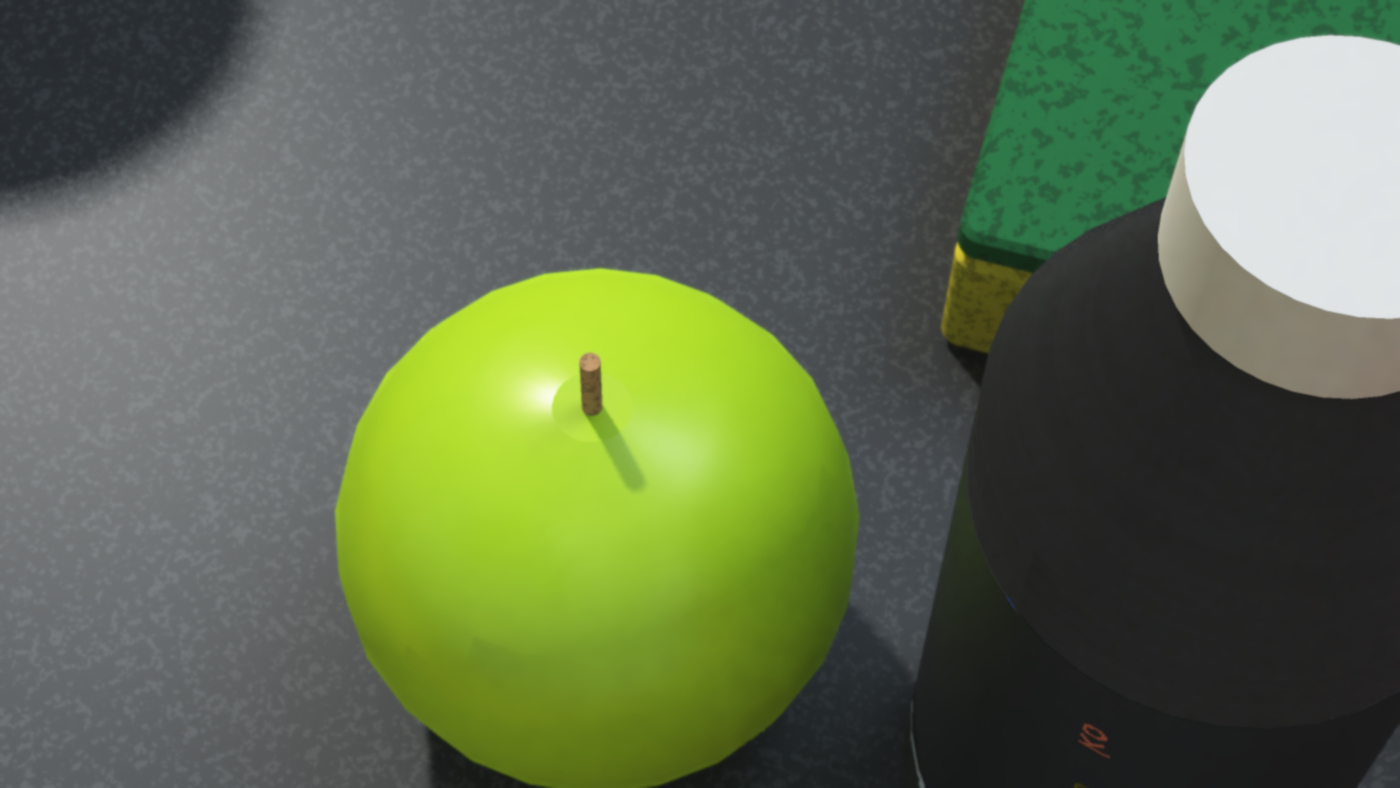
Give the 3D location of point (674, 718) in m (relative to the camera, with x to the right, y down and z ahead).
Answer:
(-0.003, 0.039, 0.287)

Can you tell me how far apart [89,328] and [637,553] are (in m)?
0.122

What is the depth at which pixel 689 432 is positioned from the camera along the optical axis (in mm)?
284

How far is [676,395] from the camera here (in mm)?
286

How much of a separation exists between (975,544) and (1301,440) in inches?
1.82

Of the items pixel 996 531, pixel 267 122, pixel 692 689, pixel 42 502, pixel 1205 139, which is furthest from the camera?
pixel 267 122

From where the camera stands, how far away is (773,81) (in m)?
0.387

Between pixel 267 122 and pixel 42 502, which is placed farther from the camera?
pixel 267 122

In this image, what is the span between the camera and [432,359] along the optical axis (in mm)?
295

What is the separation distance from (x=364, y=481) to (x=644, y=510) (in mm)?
38

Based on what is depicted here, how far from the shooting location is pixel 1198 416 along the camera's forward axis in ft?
0.718

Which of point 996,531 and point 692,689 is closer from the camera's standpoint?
point 996,531

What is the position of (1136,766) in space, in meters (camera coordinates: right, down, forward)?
(0.046, 0.039, 0.254)

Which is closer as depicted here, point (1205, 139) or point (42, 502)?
point (1205, 139)

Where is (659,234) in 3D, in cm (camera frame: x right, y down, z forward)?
(-0.6, -2.5, 37.2)

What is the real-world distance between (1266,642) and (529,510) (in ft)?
0.296

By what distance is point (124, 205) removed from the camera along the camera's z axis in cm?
37.3

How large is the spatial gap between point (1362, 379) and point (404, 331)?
0.185 meters

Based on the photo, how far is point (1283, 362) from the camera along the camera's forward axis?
0.682ft

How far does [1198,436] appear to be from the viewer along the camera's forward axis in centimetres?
22.0

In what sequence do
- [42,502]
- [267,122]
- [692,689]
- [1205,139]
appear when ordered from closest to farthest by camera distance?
[1205,139], [692,689], [42,502], [267,122]

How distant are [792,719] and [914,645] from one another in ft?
0.068

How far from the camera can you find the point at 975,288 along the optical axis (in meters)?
0.346
